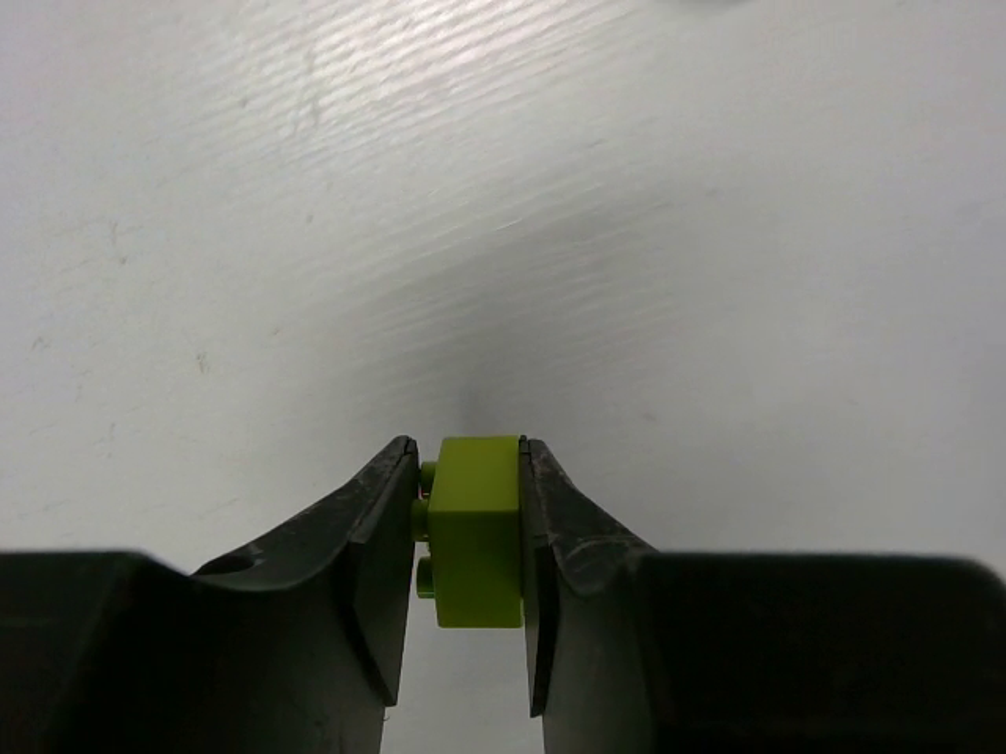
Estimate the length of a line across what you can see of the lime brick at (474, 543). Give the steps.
Real size ≈ 4.1 cm
Edge pixels: (473, 437), (475, 627)
Size in the image = sqrt((475 - 473)^2 + (627 - 437)^2) = 190 px
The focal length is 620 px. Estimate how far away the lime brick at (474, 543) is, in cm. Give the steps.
Depth = focal length * real size / size in the image = 620 * 4.1 / 190 = 13.4 cm
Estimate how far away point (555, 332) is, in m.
0.193
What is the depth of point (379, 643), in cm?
9.3
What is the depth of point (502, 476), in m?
0.132
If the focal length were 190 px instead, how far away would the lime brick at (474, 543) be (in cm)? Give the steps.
Depth = focal length * real size / size in the image = 190 * 4.1 / 190 = 4.1 cm
